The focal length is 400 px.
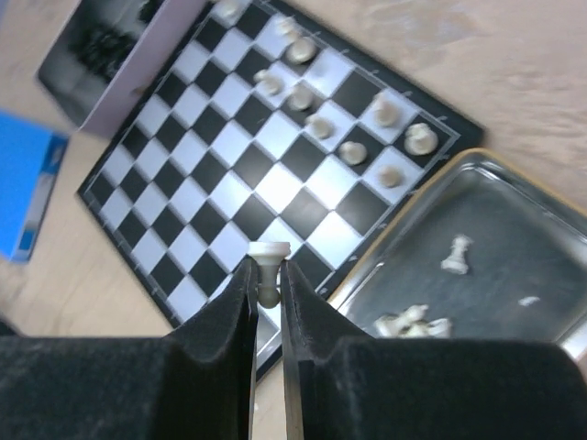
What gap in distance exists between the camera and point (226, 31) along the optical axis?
366 mm

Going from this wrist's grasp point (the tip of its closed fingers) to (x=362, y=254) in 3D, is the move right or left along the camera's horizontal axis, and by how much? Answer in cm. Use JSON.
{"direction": "right", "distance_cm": 5.9}

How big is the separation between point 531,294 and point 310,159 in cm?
17.8

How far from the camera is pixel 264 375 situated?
0.315 metres

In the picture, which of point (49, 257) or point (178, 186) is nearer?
point (178, 186)

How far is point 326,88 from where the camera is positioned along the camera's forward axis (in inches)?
12.56

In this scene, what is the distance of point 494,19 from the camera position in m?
0.294

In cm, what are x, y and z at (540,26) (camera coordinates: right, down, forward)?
(16.9, -13.3, 28.2)

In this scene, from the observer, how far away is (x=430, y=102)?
28.7 cm

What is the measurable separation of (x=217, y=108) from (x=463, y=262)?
0.239m

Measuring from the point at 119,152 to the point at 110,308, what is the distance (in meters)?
0.161

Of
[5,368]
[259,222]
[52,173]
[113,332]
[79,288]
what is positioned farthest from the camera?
[52,173]

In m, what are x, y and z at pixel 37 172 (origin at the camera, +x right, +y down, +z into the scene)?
(-0.298, -0.055, 0.446)

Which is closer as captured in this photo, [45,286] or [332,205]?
[332,205]

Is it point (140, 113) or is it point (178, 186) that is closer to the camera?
point (178, 186)

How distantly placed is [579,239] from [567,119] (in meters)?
0.080

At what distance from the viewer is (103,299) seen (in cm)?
40.6

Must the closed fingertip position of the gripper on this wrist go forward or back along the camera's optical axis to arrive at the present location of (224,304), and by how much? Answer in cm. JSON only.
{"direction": "back", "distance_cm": 5.2}

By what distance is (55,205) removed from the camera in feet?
1.487

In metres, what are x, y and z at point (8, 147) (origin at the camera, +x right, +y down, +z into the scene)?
(-0.360, -0.092, 0.483)

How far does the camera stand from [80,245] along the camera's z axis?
1.406 ft

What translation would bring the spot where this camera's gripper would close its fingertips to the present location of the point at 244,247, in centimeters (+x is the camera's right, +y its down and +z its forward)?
(-3.2, 0.6, 18.1)

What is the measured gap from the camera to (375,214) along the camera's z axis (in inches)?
11.50

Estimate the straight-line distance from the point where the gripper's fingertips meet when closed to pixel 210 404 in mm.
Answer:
98

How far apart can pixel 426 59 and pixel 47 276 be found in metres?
0.451

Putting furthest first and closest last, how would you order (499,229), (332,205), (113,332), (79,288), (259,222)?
1. (79,288)
2. (113,332)
3. (259,222)
4. (332,205)
5. (499,229)

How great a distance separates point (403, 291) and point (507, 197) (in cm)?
9.4
